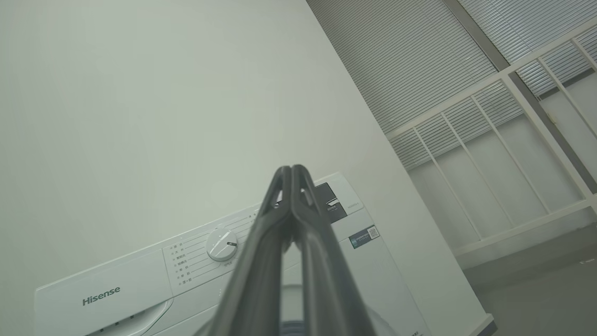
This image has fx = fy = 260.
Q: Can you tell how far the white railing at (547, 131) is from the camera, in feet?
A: 4.7 feet
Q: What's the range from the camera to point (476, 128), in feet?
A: 5.6 feet
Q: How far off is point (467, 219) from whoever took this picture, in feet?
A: 5.9 feet
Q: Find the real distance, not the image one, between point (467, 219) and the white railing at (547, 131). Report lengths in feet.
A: 2.4 feet
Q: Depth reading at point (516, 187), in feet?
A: 5.4 feet
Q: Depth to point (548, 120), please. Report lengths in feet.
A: 4.9 feet
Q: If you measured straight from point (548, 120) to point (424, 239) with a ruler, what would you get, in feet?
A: 3.8 feet
